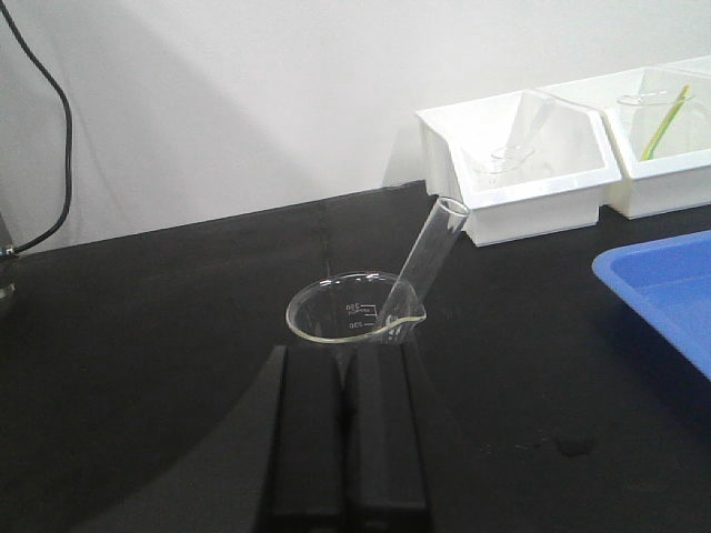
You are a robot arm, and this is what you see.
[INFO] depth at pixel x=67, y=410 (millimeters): 450
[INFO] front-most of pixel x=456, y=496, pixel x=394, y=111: pixel x=456, y=496
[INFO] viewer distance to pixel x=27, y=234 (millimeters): 817
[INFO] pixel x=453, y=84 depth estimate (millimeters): 772
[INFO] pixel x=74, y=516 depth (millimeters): 346
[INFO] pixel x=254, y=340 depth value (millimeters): 494
